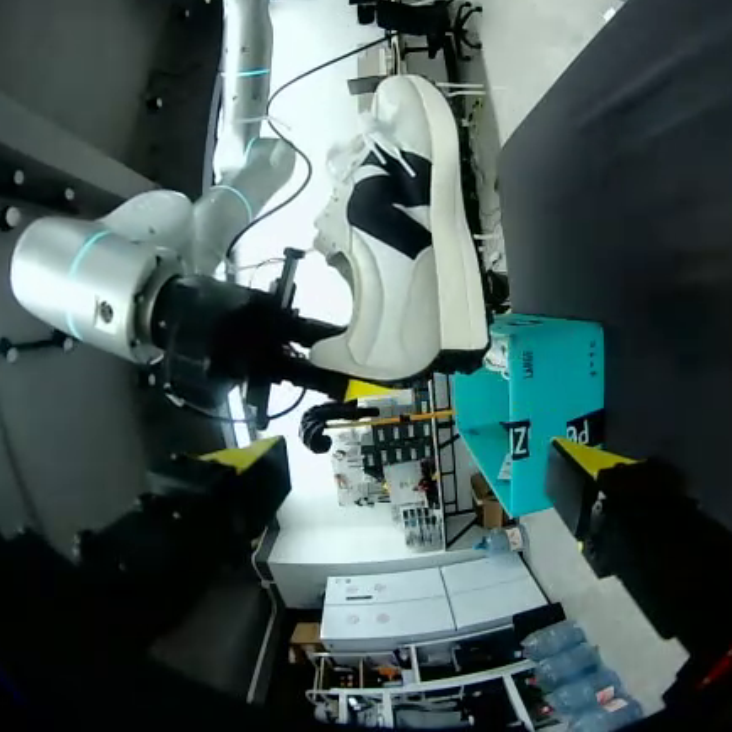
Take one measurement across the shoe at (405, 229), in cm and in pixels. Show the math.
Physical size ≈ 10.9 cm
Edges: (319, 229), (468, 229)
Apparent size = 468 - 319 = 149 px
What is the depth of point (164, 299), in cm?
21.2
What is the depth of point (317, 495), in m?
3.448
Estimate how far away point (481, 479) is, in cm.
325.0
